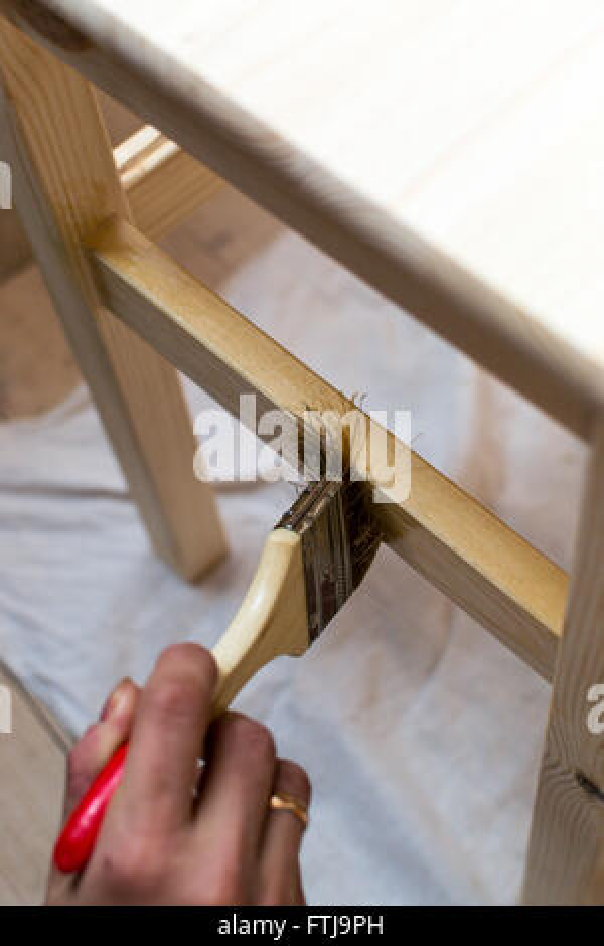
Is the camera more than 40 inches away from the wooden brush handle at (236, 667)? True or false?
false
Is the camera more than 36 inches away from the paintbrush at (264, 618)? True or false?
false
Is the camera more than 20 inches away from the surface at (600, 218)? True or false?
false
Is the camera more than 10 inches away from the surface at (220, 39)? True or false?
true
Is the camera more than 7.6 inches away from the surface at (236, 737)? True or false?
true
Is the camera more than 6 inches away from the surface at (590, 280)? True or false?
true
